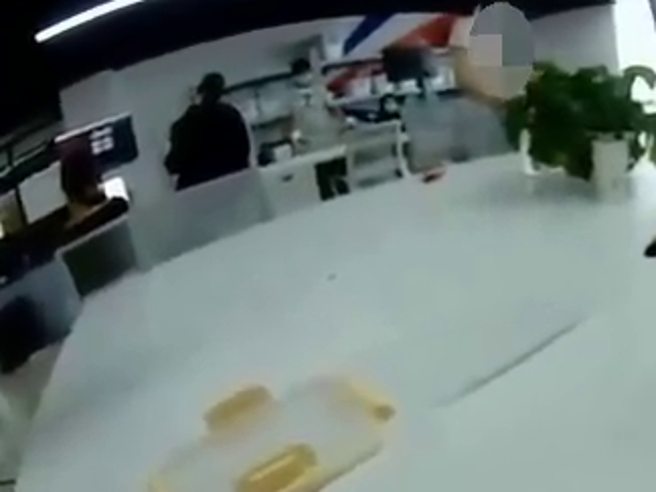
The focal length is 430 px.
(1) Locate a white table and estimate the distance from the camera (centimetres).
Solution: [466, 452], 25 centimetres
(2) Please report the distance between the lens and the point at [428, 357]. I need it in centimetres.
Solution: 37
